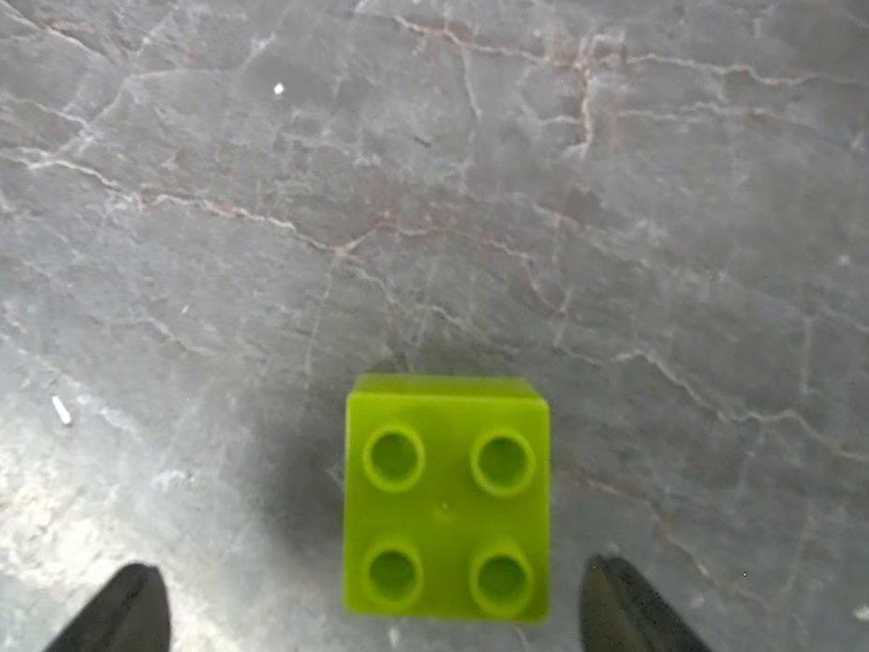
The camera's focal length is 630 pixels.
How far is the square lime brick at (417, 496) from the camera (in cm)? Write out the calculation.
Physical span ≈ 3.2 cm
Opposite edges: (345, 494), (549, 500)
Span in pixels = √((549 - 345)² + (500 - 494)²) = 204 px
Depth = focal length · physical span / span in pixels = 630 · 3.2 / 204 = 9.9 cm
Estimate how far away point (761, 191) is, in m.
0.115
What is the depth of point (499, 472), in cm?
9.7
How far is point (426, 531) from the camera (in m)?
0.098
